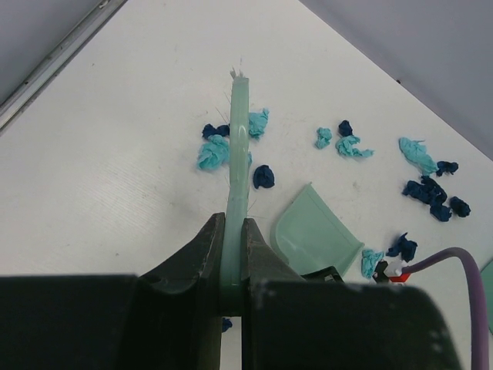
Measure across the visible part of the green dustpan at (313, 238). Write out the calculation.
Real size: about 14.4 cm
Edge pixels: (285, 210), (345, 270)
Size in the image = sqrt((345 - 285)^2 + (270 - 210)^2) = 85 px
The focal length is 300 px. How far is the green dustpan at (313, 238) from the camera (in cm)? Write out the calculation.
Distance = focal length * real size / size in the image = 300 * 14.4 / 85 = 50.8 cm
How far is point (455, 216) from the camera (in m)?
0.603
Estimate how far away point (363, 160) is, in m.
0.554
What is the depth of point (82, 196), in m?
0.395
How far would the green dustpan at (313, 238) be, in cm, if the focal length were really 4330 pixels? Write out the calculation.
Distance = focal length * real size / size in the image = 4330 * 14.4 / 85 = 733.6 cm
